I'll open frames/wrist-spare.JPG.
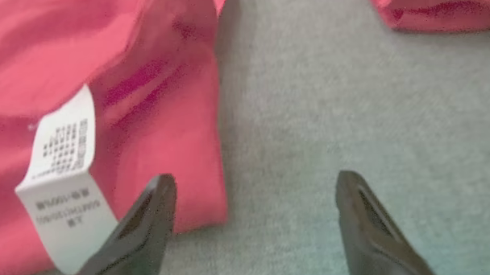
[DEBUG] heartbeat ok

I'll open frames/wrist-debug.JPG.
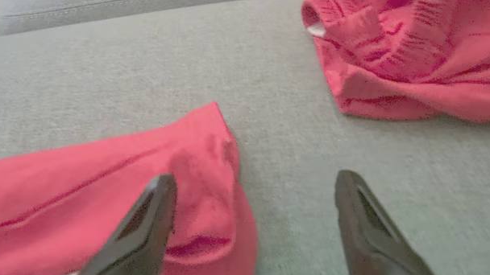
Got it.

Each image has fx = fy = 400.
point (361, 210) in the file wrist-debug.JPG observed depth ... 3.6 inches
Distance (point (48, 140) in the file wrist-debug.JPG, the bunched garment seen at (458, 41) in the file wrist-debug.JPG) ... 8.9 inches
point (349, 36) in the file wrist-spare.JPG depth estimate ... 7.4 inches
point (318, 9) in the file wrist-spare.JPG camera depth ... 8.2 inches
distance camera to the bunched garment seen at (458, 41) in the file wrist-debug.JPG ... 8.2 inches
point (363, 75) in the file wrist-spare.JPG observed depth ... 6.7 inches
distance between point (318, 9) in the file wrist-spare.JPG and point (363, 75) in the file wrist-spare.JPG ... 2.2 inches
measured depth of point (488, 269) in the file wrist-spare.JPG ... 4.5 inches
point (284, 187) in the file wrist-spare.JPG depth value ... 5.5 inches
